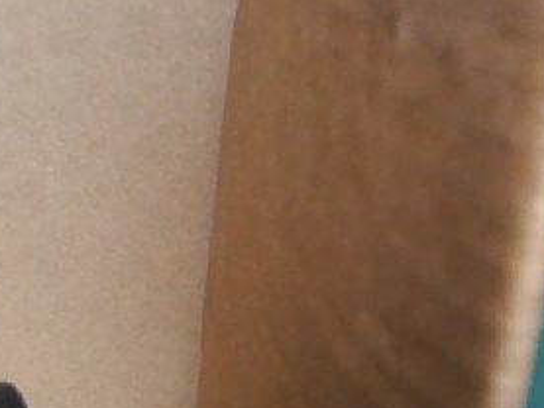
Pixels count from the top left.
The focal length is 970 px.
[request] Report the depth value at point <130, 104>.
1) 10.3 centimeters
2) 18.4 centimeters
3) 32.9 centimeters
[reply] 2
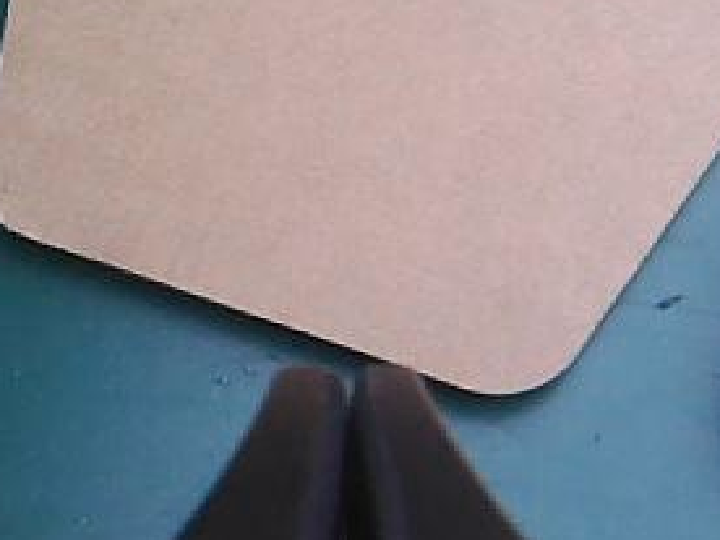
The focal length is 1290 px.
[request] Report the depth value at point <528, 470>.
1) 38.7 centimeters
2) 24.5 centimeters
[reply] 2
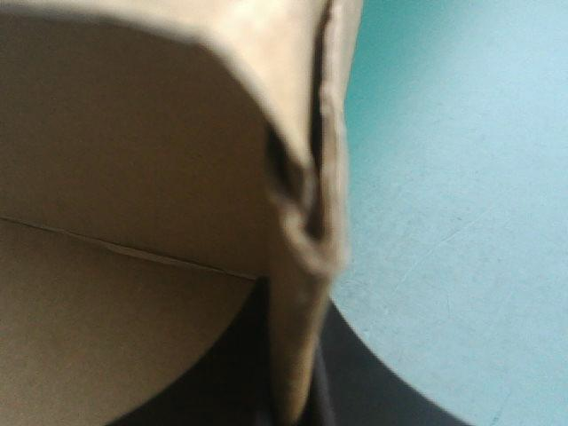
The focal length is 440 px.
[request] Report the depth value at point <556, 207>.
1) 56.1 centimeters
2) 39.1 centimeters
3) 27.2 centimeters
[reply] 3
